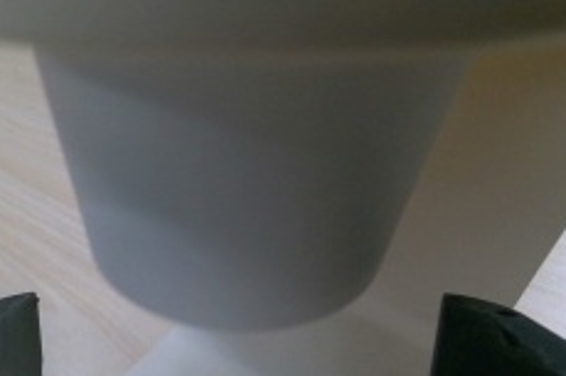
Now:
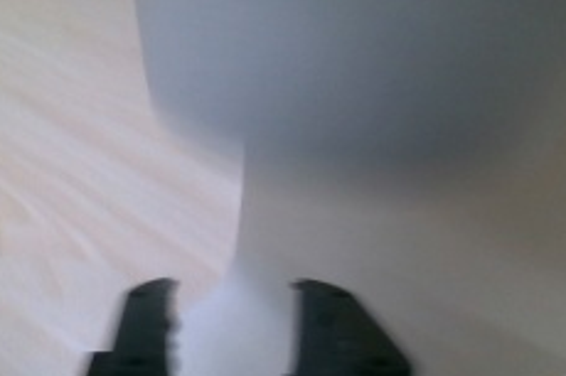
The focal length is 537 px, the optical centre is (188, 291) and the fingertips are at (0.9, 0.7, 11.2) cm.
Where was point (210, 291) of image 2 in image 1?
[165, 335]
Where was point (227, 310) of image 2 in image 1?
[183, 353]
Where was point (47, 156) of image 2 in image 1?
[10, 209]
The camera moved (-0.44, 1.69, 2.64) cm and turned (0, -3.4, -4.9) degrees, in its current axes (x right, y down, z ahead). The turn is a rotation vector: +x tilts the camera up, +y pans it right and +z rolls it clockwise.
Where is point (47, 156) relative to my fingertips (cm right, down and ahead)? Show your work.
Same point in image 1: (10, 209)
Lens distortion: small
With the camera's turn undone = (10, 209) rotated by (0, 3.4, 4.9) degrees = (52, 197)
Shift in y = 197 − 156 = 41 px
Pixels from centre = 197 − 291 = -94 px
Depth = (focal length × move down − pixels from centre × move ahead) ÷ shift = (537 × 1.69 − (-94) × 2.64) ÷ 41 = (907.53 − (-248.16)) ÷ 41 = 1155.69 ÷ 41 = 28.2 cm
Right of the camera = (x − centre x) × depth ÷ focal length = (47 − 188) × 28.2 ÷ 537 = -7.4 cm
Down from the camera = (y − centre y) × depth ÷ focal length = (156 − 291) × 28.2 ÷ 537 = -7.1 cm
From the fingertips = (right, down, depth) − fingertips = (-7.4, -7.1, 28.2) − (0.9, 0.7, 11.2) = (-8.3, -7.8, 17.0) cm
Is that point where the fingertips would close? no
